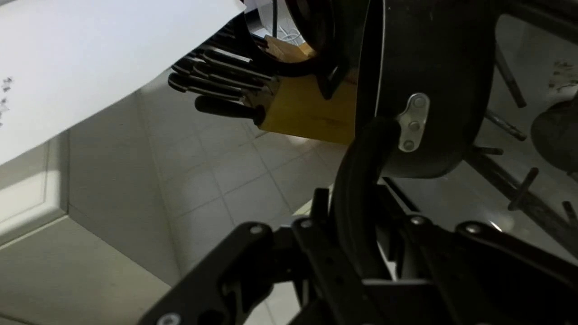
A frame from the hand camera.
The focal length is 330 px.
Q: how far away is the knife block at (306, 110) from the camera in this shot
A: Roughly 59.0 centimetres.
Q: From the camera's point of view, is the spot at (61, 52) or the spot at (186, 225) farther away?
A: The spot at (186, 225).
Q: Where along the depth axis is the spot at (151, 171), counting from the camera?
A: Roughly 80.3 centimetres.
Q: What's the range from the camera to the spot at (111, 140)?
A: Roughly 61.6 centimetres.
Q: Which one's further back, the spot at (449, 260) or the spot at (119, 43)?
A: The spot at (119, 43).
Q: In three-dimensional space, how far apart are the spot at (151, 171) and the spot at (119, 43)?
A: Roughly 45.0 centimetres.
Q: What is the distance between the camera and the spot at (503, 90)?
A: Roughly 37.7 centimetres.
